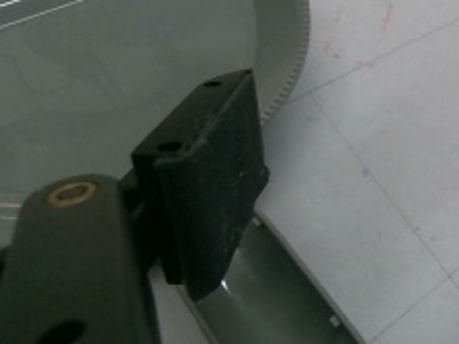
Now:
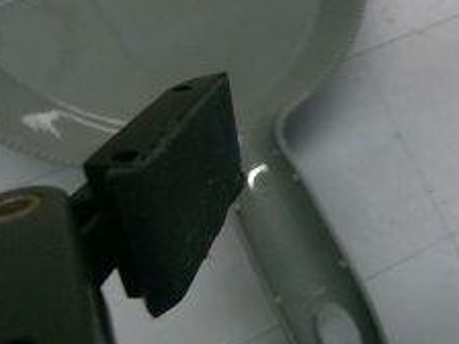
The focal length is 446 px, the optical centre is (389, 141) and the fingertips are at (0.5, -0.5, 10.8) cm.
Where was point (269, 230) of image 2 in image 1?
[232, 302]
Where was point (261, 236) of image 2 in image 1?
[223, 317]
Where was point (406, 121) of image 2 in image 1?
[372, 156]
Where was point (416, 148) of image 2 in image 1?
[390, 183]
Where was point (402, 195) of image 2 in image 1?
[385, 238]
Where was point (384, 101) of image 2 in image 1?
[344, 138]
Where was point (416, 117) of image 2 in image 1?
[383, 150]
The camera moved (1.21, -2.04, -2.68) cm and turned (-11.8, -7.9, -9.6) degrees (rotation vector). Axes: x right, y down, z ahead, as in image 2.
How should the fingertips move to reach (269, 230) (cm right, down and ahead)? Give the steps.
In image 1: (232, 302)
Lens distortion: small
With the camera's turn undone = (232, 302) rotated by (11.8, 7.9, 9.6) degrees = (288, 179)
Parallax in y = 179 - 230 = -51 px
Pixels from centre = 179 - 141 = 38 px
Depth = (focal length * move down - pixels from centre * move ahead) / parallax = (446 * (-2.04) - 38 * (-2.68)) / (-51) = (-909.84 - (-101.84)) / (-51) = -808 / (-51) = 15.8 cm
Right of the camera = (x - centre x) * depth / focal length = (269 - 389) * 15.8 / 446 = -4.3 cm
Down from the camera = (y - centre y) * depth / focal length = (230 - 141) * 15.8 / 446 = 3.2 cm
Offset = (right, down, depth) - fingertips = (-4.3, 3.2, 15.8) - (0.5, -0.5, 10.8) = (-4.8, 3.7, 5.0) cm
Is that point where the fingertips would close? no
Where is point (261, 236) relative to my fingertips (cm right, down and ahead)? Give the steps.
In image 1: (223, 317)
Lens distortion: small
With the camera's turn undone = (223, 317) rotated by (11.8, 7.9, 9.6) degrees = (279, 191)
Parallax in y = 191 - 236 = -45 px
Pixels from centre = 191 - 141 = 50 px
Depth = (focal length * move down - pixels from centre * move ahead) / parallax = (446 * (-2.04) - 50 * (-2.68)) / (-45) = (-909.84 - (-134)) / (-45) = -775.84 / (-45) = 17.2 cm
Right of the camera = (x - centre x) * depth / focal length = (261 - 389) * 17.2 / 446 = -4.9 cm
Down from the camera = (y - centre y) * depth / focal length = (236 - 141) * 17.2 / 446 = 3.7 cm
Offset = (right, down, depth) - fingertips = (-4.9, 3.7, 17.2) - (0.5, -0.5, 10.8) = (-5.4, 4.2, 6.4) cm
Is that point where the fingertips would close? no
